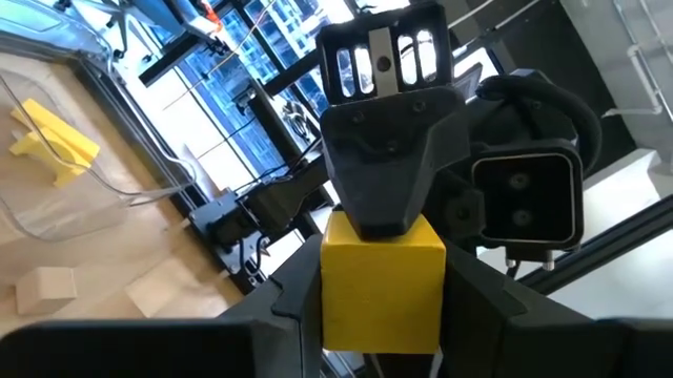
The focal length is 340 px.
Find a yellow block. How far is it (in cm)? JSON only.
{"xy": [382, 276], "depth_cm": 8.3}
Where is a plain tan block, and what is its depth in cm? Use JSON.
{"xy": [45, 288], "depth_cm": 29.5}
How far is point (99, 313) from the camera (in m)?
0.357
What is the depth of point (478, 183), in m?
0.191
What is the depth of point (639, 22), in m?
2.520
